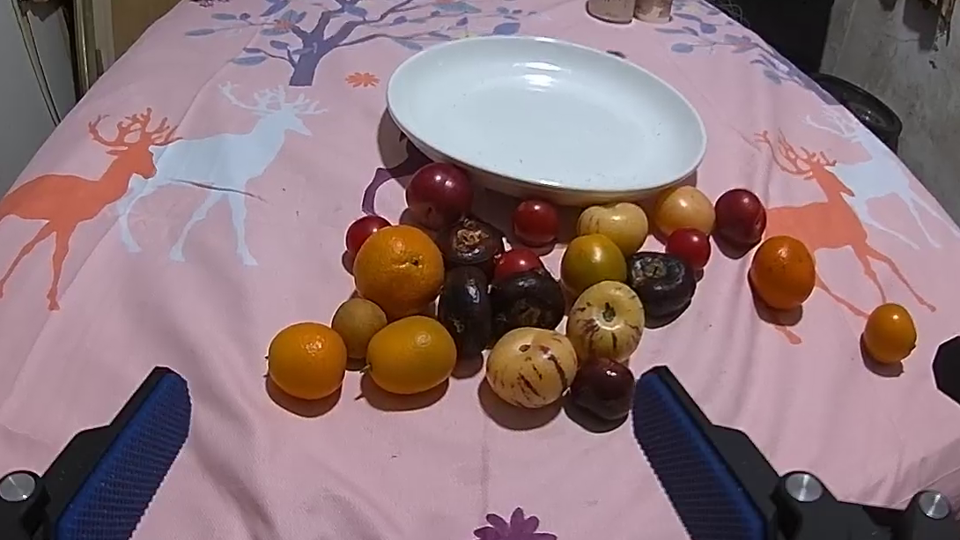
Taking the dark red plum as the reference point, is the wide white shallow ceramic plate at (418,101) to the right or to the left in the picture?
left

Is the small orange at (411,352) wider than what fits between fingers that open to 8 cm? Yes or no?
No

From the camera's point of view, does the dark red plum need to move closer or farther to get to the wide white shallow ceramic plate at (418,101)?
farther

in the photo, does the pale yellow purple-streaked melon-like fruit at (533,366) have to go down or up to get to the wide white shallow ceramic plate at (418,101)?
up

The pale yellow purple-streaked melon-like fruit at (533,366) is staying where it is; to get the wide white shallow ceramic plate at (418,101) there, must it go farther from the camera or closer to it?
closer

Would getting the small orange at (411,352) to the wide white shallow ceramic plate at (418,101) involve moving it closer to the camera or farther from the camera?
farther

